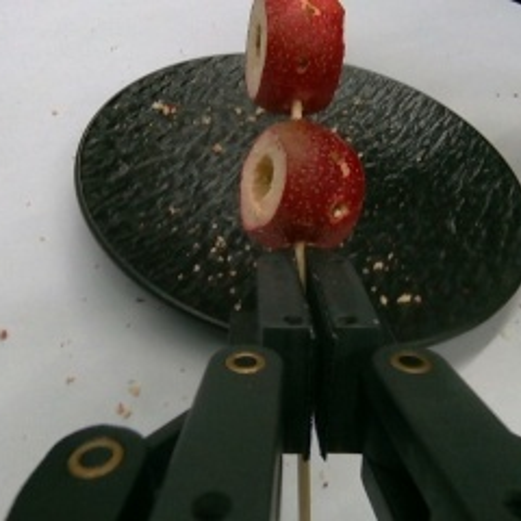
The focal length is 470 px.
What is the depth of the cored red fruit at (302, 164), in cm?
10.0
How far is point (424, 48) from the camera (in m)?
0.379
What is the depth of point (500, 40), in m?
0.408
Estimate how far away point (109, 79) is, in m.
0.292
